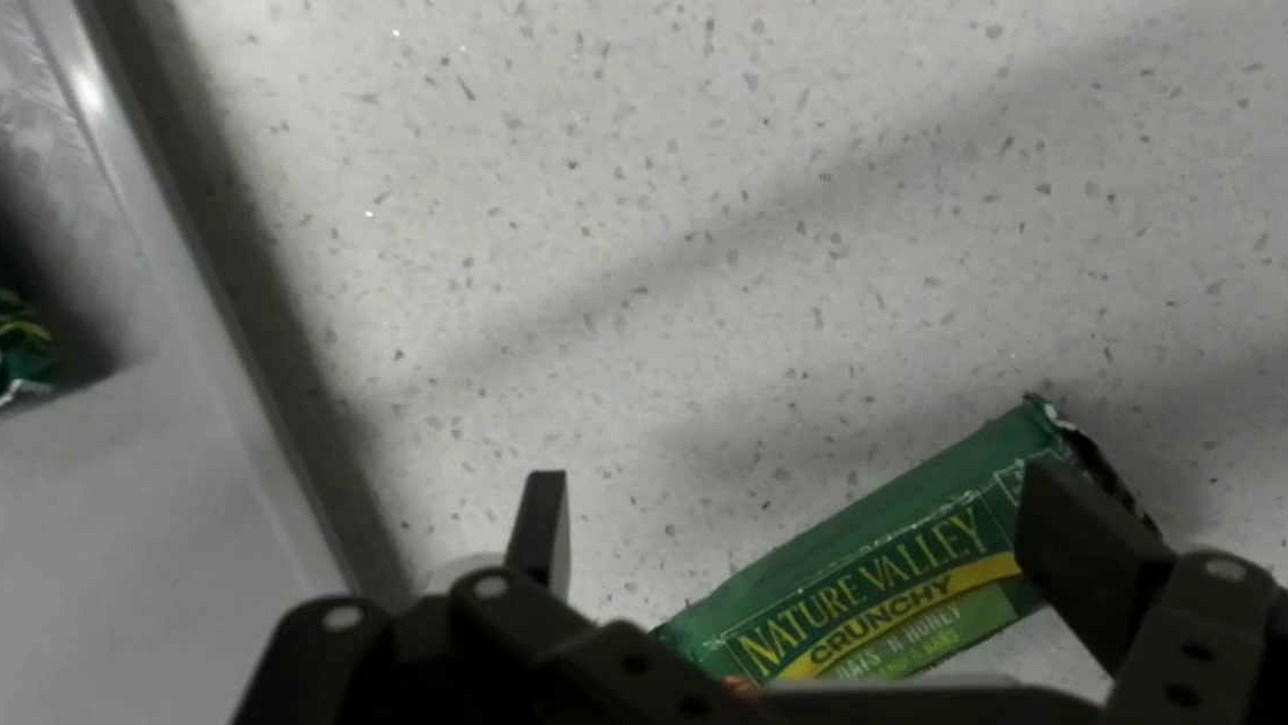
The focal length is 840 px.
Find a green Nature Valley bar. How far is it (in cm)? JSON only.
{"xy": [886, 589], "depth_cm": 18.7}
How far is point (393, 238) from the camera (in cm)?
18.7
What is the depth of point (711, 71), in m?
0.173
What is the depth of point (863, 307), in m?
0.189
